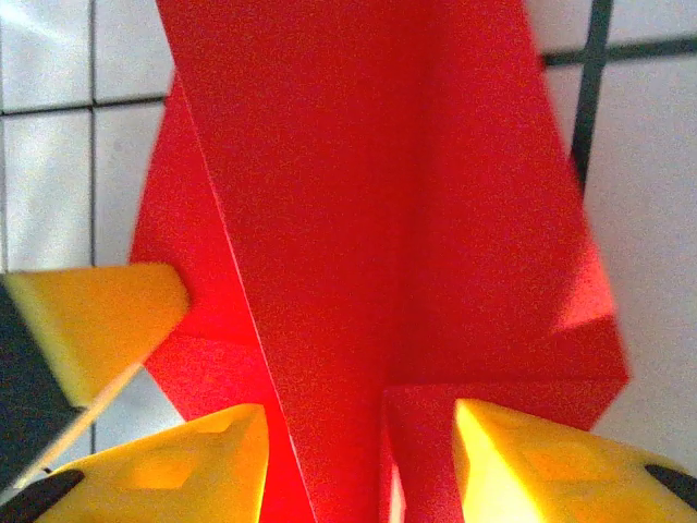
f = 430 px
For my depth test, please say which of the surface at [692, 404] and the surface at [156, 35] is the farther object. surface at [156, 35]
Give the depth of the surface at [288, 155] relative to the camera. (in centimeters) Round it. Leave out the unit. 9
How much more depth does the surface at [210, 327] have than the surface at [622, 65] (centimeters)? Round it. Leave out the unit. 4
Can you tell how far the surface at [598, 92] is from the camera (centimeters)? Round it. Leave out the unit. 9
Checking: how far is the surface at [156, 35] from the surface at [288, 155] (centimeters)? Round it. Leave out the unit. 12
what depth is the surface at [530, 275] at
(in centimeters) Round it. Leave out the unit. 9
